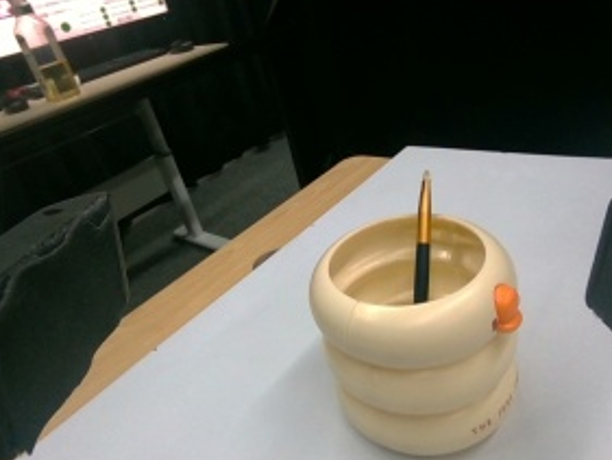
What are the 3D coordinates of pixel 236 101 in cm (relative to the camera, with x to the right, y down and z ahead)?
(-37.3, -69.3, 256.6)

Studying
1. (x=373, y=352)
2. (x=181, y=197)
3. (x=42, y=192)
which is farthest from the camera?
(x=181, y=197)

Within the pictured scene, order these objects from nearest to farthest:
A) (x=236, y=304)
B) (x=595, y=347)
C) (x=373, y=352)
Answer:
1. (x=373, y=352)
2. (x=595, y=347)
3. (x=236, y=304)

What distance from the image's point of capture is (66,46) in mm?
1584

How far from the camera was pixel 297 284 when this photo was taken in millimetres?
418

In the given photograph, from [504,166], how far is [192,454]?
1.356 feet

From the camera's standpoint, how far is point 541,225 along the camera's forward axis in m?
0.401

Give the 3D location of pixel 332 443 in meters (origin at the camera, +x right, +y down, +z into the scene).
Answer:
(0.015, 0.123, 0.271)

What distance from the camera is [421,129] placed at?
3.422 feet

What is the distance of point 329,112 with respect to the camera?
4.196 feet

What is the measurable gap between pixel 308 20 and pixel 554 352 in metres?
1.081

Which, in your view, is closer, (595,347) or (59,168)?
(595,347)

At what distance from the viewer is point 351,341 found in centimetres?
21.7

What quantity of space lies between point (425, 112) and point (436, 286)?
80.2 centimetres

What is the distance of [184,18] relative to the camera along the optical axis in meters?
2.294

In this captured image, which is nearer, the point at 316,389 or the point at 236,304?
the point at 316,389

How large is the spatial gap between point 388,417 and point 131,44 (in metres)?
2.125

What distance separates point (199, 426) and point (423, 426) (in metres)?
0.150

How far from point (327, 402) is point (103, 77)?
134.9 cm

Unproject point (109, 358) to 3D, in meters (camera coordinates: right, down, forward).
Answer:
(-0.171, 0.112, 0.417)

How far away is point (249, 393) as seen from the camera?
1.052 feet

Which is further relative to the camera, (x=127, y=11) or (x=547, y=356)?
(x=127, y=11)

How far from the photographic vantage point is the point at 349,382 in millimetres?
238
